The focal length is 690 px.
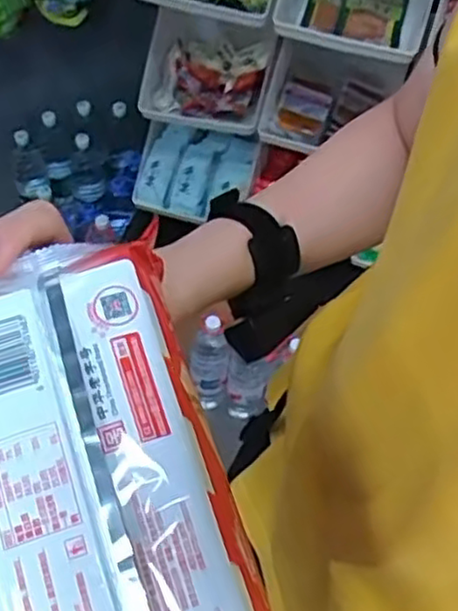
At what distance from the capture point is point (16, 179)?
75.10 inches

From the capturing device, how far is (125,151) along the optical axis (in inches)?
80.19

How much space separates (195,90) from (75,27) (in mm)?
463

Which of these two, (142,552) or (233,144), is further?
(233,144)

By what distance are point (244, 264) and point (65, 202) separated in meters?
1.519

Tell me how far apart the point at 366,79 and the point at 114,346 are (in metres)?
1.242

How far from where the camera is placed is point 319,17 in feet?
4.140

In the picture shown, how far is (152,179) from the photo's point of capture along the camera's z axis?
4.678 feet

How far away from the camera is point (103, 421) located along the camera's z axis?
25.8cm

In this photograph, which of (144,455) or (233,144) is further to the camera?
(233,144)

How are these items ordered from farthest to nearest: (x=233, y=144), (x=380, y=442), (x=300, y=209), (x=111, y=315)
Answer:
(x=233, y=144) > (x=300, y=209) > (x=380, y=442) > (x=111, y=315)

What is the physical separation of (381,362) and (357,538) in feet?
0.307

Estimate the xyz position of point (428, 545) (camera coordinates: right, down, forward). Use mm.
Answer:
(93, 113, 315)

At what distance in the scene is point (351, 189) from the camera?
480 mm

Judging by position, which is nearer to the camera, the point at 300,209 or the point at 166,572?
the point at 166,572

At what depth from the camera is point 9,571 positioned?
237mm

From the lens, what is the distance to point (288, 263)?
47.0cm

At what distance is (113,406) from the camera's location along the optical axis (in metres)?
0.261

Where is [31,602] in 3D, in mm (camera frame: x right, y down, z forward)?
(-70, 106, 231)

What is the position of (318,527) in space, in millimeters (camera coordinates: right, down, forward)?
(53, 133, 398)

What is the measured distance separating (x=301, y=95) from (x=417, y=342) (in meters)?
1.114

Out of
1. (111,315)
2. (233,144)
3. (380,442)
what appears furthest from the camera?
(233,144)

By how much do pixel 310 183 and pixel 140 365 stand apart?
9.99 inches
